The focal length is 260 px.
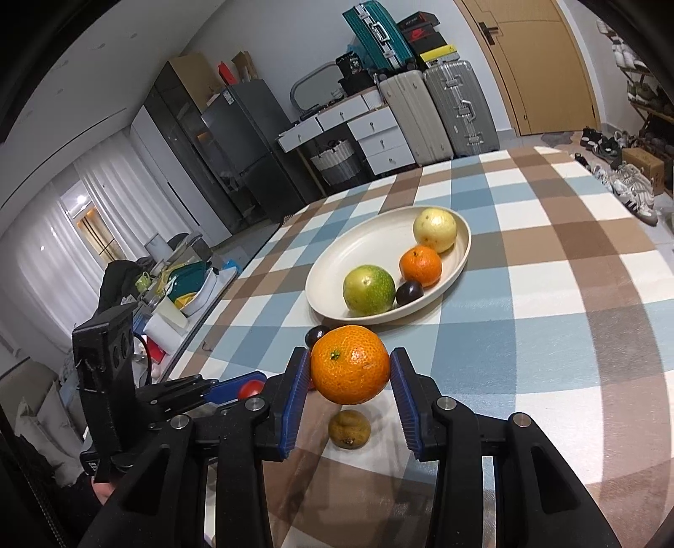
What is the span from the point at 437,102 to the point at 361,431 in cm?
215.0

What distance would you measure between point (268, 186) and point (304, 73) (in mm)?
1475

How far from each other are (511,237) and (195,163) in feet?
13.574

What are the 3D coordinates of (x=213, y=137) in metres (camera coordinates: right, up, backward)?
(-1.641, 1.867, -2.395)

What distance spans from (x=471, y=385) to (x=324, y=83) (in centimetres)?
301.5

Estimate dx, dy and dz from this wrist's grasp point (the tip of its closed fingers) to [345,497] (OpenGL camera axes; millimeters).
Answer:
(-4, -119, -20)

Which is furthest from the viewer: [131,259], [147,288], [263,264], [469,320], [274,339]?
[131,259]

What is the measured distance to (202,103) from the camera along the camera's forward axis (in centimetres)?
215.8

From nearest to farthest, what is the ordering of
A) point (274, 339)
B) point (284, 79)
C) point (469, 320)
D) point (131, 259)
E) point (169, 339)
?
point (469, 320)
point (274, 339)
point (169, 339)
point (284, 79)
point (131, 259)

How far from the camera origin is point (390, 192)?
0.545 m

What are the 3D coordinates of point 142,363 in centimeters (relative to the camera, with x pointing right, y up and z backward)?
(-82.4, -28.4, -75.4)

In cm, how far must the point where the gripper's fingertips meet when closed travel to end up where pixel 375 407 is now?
9.7

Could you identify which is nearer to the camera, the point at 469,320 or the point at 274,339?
the point at 469,320

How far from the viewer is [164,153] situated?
285.3 cm

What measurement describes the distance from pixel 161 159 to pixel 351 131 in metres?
3.241

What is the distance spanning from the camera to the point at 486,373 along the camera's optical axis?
17.6cm

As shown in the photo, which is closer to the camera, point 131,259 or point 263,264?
point 263,264

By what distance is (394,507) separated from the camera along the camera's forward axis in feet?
0.427

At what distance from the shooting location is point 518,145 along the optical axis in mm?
1790

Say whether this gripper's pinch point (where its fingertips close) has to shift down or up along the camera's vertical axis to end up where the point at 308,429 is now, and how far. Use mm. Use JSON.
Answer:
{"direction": "down", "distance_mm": 90}

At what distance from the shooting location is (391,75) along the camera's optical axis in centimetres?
150.1

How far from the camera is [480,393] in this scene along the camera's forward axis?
0.167 metres

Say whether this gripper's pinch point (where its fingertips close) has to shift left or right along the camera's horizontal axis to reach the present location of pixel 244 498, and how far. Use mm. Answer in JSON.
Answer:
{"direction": "left", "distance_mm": 25}

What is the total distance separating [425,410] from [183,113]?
159.23 inches

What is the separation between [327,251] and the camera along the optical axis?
38.4cm

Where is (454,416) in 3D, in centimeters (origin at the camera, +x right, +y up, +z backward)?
(3.4, -4.0, -7.1)

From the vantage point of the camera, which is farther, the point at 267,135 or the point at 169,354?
the point at 267,135
